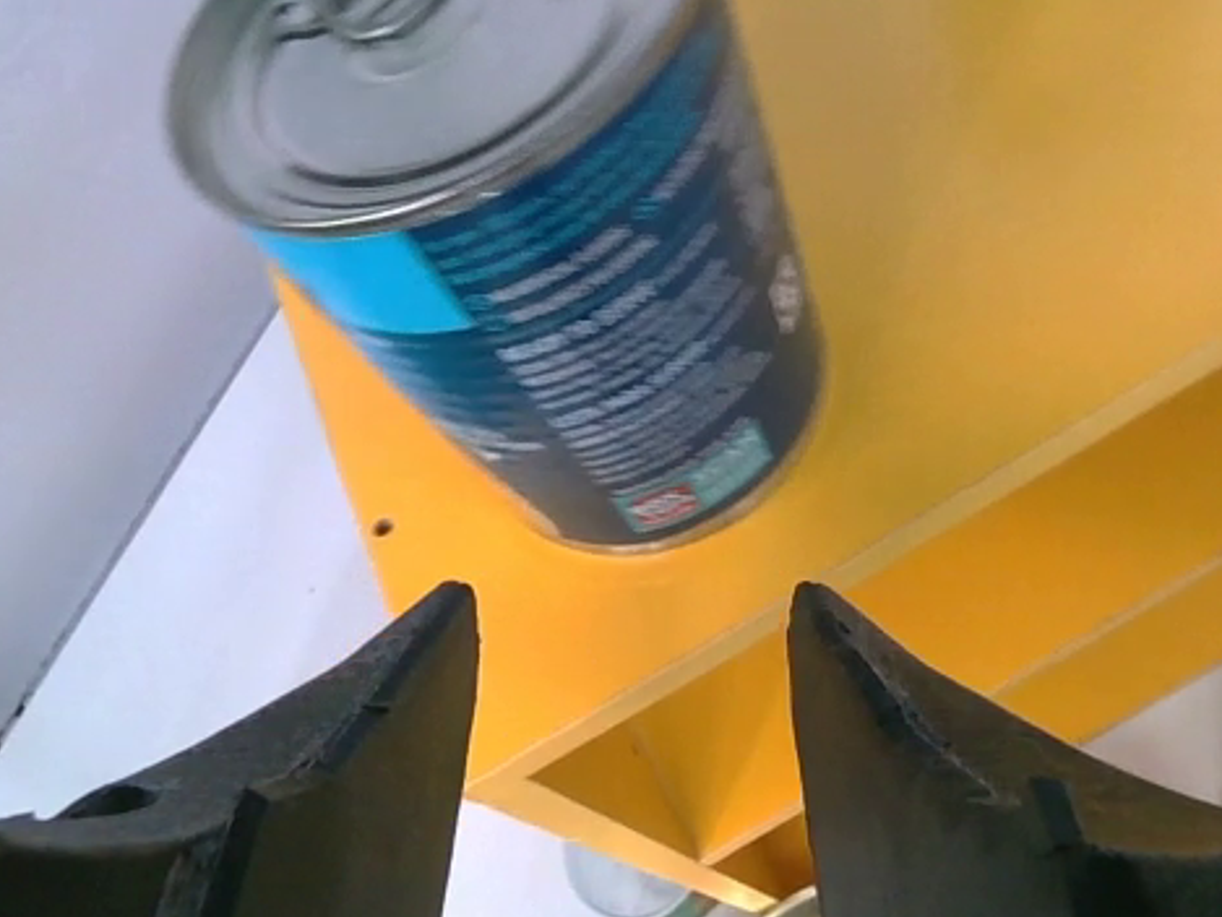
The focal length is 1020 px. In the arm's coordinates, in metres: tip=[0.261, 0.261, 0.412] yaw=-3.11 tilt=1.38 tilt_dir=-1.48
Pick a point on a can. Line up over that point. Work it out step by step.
Can: pixel (462, 95)
Where the gripper would land: (723, 705)
Gap right in the picture ≈ -0.007 m
Gap up in the picture ≈ 0.056 m
Picture right, in the arm's axes = (cos(yaw), sin(yaw)) = (cos(-3.11), sin(-3.11)) = (-1.000, -0.032)
Picture up, in the arm's axes = (-sin(yaw), cos(yaw)) = (0.032, -1.000)
Move = gap right * picture right + gap up * picture up = -0.007 * (-1.000, -0.032) + 0.056 * (0.032, -1.000) = (0.009, -0.056) m
Goal = tip + move = (0.261, 0.261) + (0.009, -0.056) = (0.270, 0.205) m
Length of the move = sqrt(0.009^2 + (-0.056)^2) = 0.057 m
Lined up to begin with (within 0.02 m)? 0.057 >= 0.02, so no
